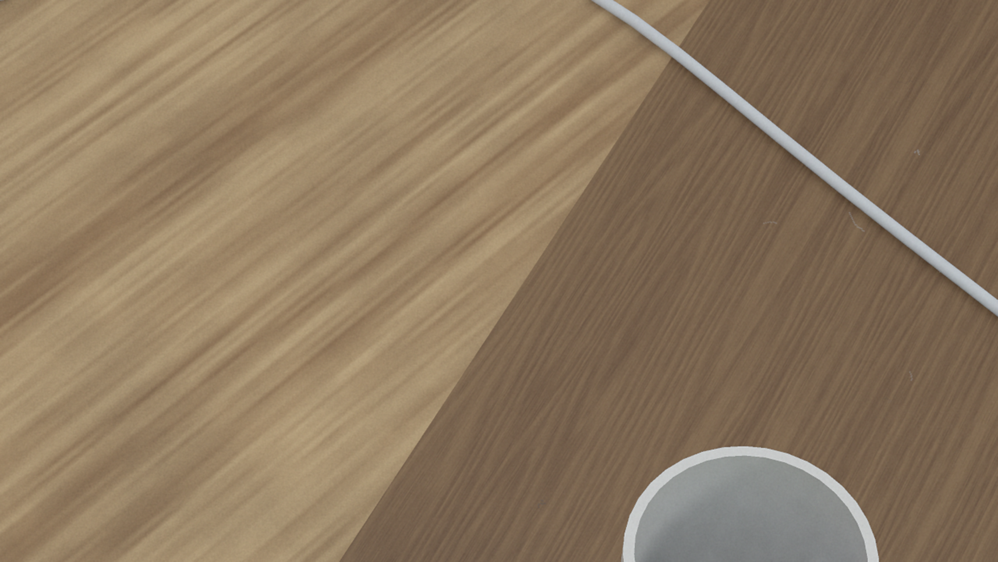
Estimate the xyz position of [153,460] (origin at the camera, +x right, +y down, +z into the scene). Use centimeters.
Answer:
(-11.4, 5.9, 76.1)

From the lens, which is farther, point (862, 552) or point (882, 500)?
point (882, 500)

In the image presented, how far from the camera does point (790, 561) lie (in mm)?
683

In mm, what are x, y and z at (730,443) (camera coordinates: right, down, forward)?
(77, 54, 768)

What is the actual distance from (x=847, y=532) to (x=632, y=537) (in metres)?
0.06

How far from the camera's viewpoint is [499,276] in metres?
0.81

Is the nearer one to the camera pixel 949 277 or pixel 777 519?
pixel 777 519

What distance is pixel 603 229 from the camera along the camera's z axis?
2.685 feet

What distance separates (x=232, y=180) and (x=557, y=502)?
0.574 feet

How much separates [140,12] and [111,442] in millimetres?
190

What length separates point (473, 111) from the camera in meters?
0.85

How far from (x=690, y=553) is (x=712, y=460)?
0.176 feet

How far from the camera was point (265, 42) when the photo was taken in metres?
0.87

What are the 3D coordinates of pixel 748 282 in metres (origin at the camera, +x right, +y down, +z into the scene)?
(0.087, 0.000, 0.806)

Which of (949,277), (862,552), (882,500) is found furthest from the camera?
(949,277)

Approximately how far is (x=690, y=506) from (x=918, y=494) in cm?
12.6

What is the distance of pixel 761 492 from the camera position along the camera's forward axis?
2.166 ft

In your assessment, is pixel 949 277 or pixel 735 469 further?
pixel 949 277

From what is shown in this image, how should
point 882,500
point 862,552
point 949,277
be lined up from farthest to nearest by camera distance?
1. point 949,277
2. point 882,500
3. point 862,552

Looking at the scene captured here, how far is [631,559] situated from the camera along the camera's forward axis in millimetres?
626

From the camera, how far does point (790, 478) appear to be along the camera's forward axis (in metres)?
0.65

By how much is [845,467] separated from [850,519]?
12.7cm

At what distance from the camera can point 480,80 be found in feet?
2.81
